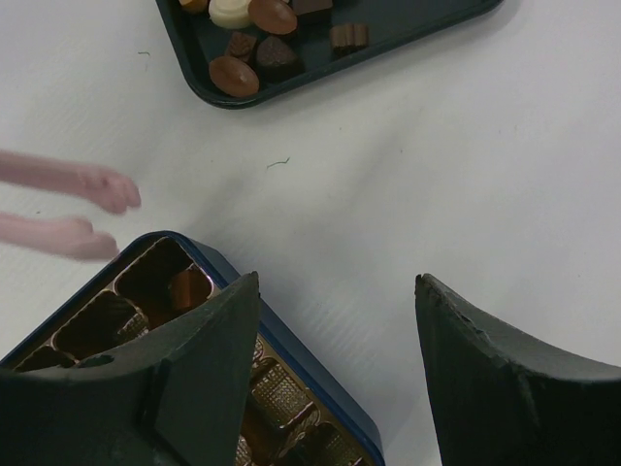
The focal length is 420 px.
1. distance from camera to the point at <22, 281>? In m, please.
~0.30 metres
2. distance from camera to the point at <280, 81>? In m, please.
~0.30 metres
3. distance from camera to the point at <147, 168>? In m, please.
~0.30 metres
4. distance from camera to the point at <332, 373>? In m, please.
~0.26 metres
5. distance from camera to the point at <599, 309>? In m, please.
~0.25 metres
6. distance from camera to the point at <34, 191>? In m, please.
~0.31 metres
